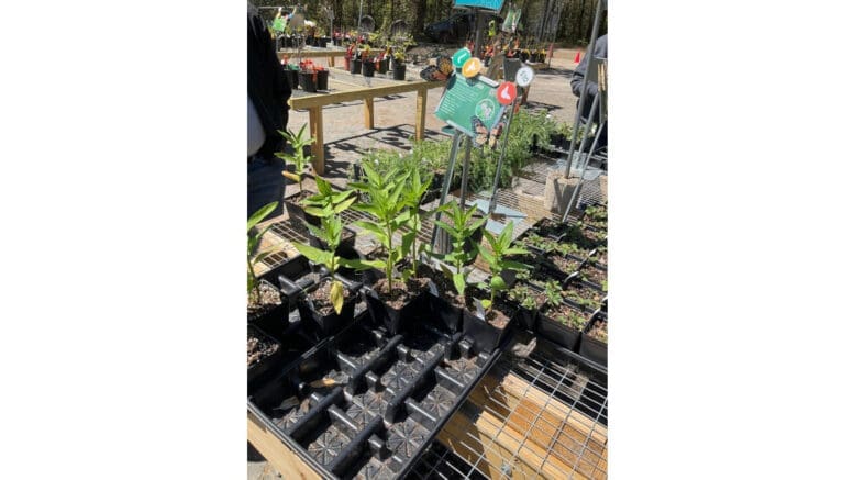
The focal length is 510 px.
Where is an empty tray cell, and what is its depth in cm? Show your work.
Location: (405, 442)
Endpoints: (391, 468), (416, 422)
Span in the image = sqrt((416 - 391)^2 + (468 - 422)^2) = 52 px
Real span ≈ 8.9 cm
Distance from the camera = focal length * real span / span in the image = 510 * 8.9 / 52 = 87.3 cm
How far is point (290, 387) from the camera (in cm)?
93.6
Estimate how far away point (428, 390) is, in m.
0.965
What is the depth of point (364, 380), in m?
0.948
